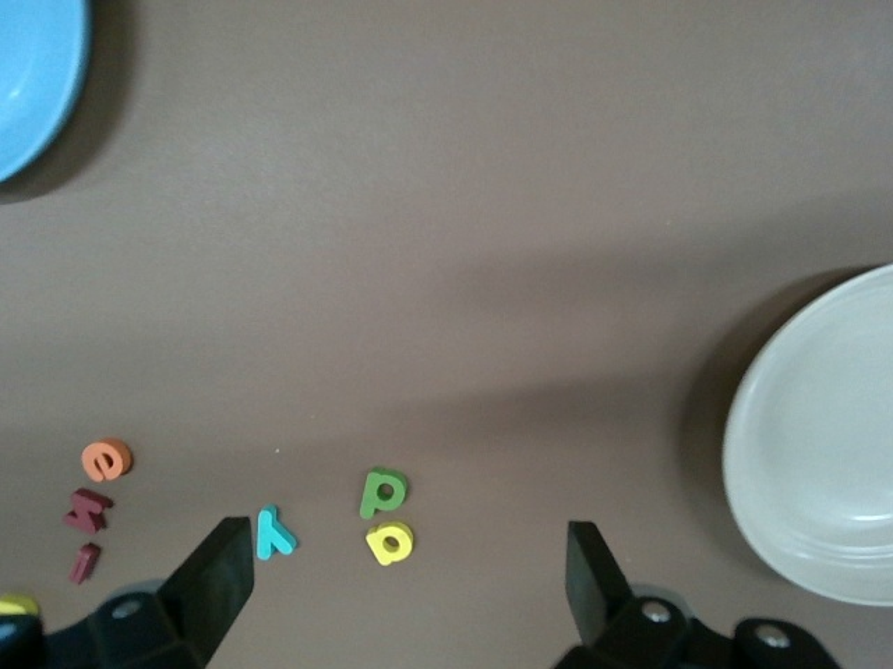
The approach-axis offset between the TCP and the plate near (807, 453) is 13.9 centimetres.
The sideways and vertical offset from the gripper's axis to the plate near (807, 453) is 21.7 centimetres to the right and 2.4 centimetres down.
